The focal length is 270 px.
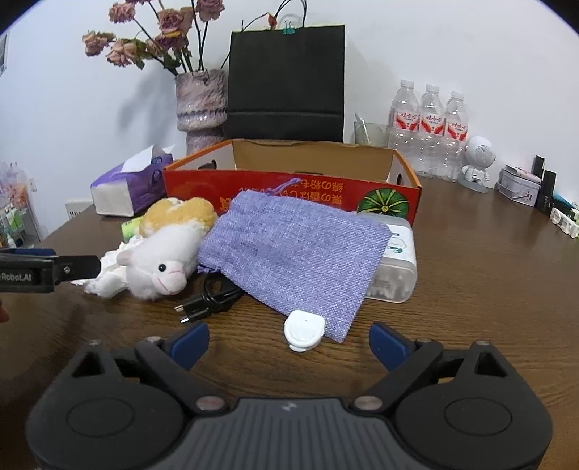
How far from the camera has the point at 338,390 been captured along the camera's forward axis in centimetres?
15.3

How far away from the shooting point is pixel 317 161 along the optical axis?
48.2 cm

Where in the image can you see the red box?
(291, 191)

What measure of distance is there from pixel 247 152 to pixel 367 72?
1.128 feet

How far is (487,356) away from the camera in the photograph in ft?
0.23

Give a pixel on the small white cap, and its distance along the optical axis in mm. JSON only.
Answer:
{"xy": [303, 331], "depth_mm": 179}

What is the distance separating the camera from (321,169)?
19.27 inches

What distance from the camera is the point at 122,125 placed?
0.69 metres

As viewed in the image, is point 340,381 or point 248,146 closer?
point 340,381

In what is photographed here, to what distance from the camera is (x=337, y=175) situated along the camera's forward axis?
487 mm

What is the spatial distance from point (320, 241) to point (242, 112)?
444mm

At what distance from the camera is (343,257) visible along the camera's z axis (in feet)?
0.66

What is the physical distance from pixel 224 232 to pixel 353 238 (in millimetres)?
107

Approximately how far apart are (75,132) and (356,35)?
1053mm

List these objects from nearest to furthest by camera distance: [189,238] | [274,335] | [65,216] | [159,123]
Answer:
[274,335] → [189,238] → [159,123] → [65,216]

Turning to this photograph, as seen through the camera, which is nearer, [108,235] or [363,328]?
[363,328]

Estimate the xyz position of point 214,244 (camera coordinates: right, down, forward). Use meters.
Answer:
(-0.064, -0.014, 0.222)

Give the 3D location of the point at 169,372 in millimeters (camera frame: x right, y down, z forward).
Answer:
(-35, 32, 67)

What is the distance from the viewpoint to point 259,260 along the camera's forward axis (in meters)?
0.22
